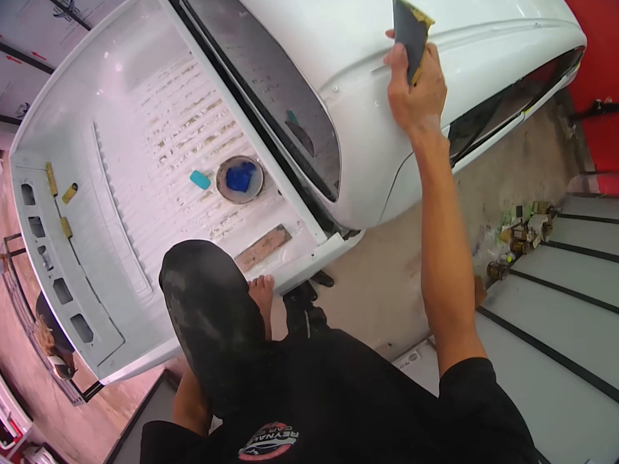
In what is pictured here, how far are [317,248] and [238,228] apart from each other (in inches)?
23.02

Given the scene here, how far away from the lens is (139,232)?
3.922ft

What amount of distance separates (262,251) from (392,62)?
813 millimetres

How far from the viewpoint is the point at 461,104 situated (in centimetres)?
34.6

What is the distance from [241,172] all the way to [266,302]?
2.074ft

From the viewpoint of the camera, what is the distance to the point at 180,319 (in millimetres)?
305

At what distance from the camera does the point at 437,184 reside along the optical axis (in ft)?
0.952

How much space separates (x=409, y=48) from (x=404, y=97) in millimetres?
65

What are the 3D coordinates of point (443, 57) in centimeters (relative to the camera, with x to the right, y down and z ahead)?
(21.1, -27.9, 29.7)

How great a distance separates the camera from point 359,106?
327mm

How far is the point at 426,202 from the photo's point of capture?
1.022 ft

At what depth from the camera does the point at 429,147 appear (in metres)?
0.280

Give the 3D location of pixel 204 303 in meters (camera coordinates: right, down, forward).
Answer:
(-0.136, 0.092, 0.305)

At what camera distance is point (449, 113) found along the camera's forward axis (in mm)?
349

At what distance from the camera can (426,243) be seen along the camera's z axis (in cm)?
32.0

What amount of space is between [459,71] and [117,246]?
5.405 ft

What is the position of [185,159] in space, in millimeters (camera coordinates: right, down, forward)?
(-639, -374, 1183)

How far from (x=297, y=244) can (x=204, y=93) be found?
97.0 cm
